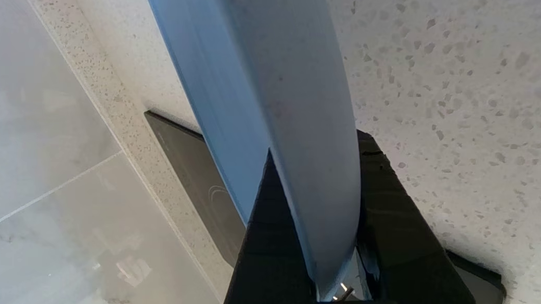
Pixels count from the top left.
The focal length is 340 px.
the spot at pixel <228, 227> depth value: 45 cm
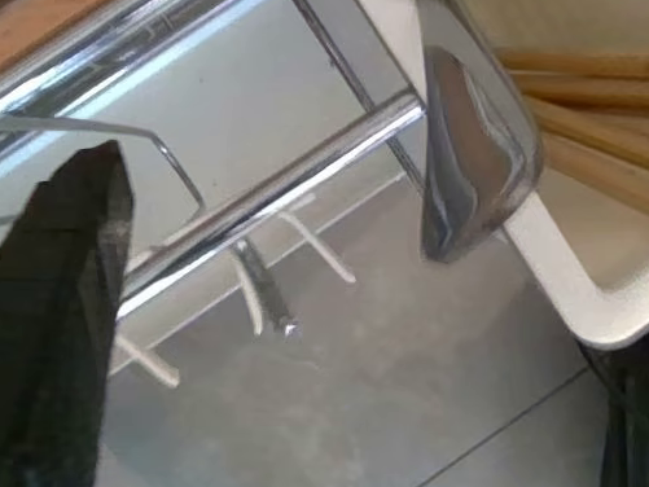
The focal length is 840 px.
the spot at pixel <470, 147> depth value: 15 cm
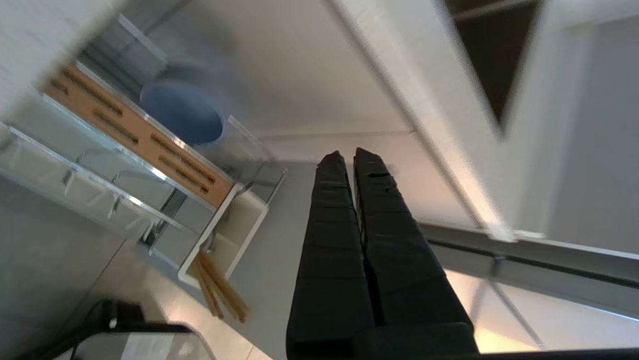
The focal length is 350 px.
the spot at pixel <237, 315> depth value: 52 cm
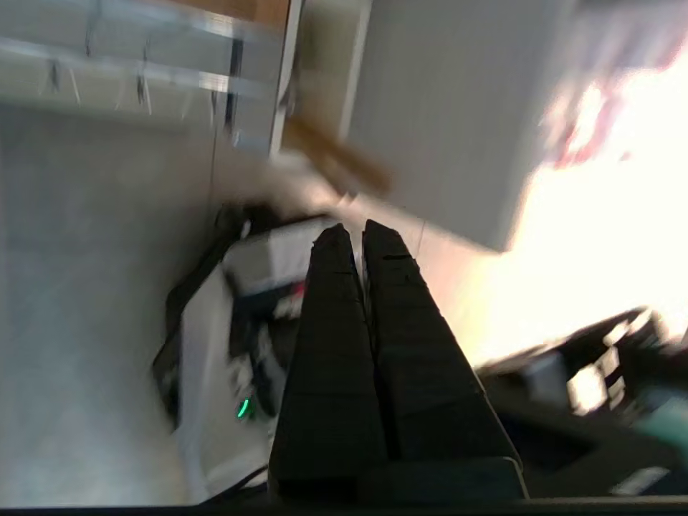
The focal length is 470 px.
the spot at pixel <264, 140> depth value: 45 cm
